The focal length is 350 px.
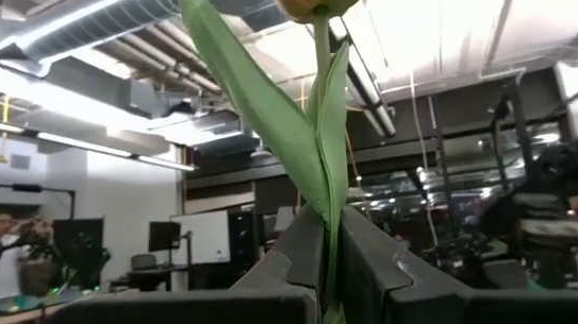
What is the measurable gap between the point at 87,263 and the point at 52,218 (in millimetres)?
578

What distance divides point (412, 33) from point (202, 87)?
230.7cm

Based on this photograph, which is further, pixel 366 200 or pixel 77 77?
pixel 366 200

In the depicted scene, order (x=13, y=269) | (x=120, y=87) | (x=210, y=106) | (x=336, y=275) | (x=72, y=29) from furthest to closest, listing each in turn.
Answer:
(x=210, y=106)
(x=120, y=87)
(x=13, y=269)
(x=72, y=29)
(x=336, y=275)

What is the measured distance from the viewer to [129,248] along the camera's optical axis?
4.748 m

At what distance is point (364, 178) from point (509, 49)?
233.7 centimetres

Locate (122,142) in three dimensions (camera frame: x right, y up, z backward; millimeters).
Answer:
(-2194, 253, -4593)

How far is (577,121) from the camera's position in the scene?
12.997ft

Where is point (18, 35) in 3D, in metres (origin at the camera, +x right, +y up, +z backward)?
(-1.789, 0.838, -2.302)

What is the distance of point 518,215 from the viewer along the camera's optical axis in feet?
1.089

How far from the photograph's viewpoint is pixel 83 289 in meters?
3.398

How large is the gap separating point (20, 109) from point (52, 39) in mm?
1753

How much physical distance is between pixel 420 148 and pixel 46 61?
4.043m

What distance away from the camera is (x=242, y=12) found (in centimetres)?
207.7

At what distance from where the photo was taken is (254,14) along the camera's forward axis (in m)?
2.093

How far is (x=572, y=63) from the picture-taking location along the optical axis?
404.0 centimetres

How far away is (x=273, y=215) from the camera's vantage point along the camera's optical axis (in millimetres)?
5119

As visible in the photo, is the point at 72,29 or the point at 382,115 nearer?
the point at 72,29

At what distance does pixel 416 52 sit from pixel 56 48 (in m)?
3.413

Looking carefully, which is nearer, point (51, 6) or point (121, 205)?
point (51, 6)

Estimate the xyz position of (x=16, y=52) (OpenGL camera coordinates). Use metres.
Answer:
(-1.895, 0.762, -2.419)

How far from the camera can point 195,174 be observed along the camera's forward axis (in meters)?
5.700

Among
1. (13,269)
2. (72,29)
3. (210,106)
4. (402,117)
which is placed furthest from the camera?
(402,117)
